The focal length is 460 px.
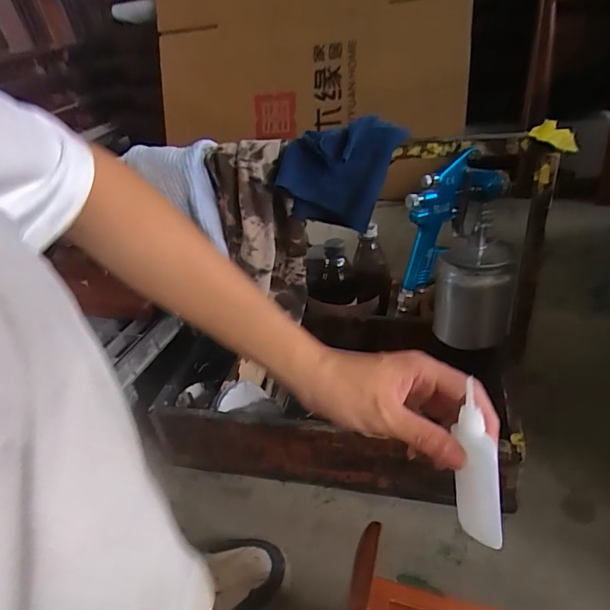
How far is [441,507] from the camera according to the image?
57.6 cm

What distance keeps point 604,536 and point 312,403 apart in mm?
429

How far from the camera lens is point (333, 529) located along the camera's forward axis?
57.6 centimetres

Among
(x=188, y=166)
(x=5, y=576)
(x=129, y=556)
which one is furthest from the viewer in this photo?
(x=188, y=166)

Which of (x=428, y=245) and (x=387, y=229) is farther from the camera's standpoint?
(x=387, y=229)

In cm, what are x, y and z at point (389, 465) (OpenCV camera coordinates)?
(10.3, 19.4, 55.2)

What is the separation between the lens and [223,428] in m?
0.605

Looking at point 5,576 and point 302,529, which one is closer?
point 5,576

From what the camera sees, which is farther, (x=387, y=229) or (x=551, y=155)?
(x=387, y=229)

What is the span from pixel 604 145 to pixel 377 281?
802 millimetres

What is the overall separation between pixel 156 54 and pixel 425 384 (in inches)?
65.57

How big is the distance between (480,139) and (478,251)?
0.422ft

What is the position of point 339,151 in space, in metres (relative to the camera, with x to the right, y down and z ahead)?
(0.037, -0.166, 0.493)

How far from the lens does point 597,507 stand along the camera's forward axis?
0.551 metres

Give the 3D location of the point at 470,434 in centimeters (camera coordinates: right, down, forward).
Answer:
(11.1, 8.7, 30.5)

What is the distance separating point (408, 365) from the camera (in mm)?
334

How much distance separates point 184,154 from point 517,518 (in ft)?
1.986

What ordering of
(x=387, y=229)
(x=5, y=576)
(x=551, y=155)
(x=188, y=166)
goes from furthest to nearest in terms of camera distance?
(x=387, y=229) > (x=188, y=166) > (x=551, y=155) > (x=5, y=576)

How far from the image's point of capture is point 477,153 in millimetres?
485

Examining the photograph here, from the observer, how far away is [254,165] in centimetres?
54.3

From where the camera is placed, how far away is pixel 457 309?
580 millimetres

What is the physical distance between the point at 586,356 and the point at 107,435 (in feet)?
2.417

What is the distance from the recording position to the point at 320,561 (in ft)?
1.797
